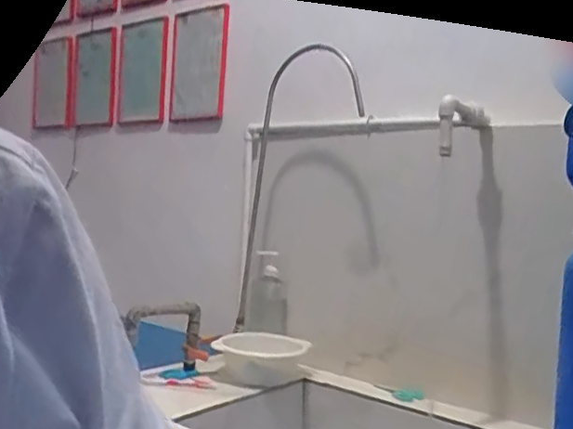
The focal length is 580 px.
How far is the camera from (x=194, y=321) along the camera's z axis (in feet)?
4.378

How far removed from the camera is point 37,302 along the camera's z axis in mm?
232

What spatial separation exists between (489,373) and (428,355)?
14.1cm

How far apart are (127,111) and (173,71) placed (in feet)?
0.892

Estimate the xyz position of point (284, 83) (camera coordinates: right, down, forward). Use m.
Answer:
(-0.005, -0.370, 1.644)

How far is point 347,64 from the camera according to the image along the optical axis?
4.394 feet

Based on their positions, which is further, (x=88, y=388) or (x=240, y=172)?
(x=240, y=172)

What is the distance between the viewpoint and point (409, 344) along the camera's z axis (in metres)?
1.324

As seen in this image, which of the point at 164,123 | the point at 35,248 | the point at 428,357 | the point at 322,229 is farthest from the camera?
the point at 164,123

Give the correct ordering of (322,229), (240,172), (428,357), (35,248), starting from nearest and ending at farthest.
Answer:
(35,248) < (428,357) < (322,229) < (240,172)

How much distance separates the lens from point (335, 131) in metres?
1.498

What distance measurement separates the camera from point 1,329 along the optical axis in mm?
213

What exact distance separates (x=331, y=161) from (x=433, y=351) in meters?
0.525

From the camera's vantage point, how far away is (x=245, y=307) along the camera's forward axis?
147.4 centimetres

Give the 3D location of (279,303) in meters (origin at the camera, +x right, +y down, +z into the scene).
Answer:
(-0.019, 0.230, 1.508)

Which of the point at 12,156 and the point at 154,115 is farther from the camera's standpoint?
the point at 154,115

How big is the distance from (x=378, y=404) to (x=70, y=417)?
1119 millimetres

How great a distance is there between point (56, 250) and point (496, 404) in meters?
1.138

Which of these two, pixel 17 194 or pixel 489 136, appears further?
pixel 489 136

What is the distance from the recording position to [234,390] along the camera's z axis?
1284 millimetres

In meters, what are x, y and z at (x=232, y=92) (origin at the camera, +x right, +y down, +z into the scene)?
(-0.153, -0.347, 1.663)

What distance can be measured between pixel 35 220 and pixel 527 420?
1135 mm

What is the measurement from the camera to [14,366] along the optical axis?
0.708 feet
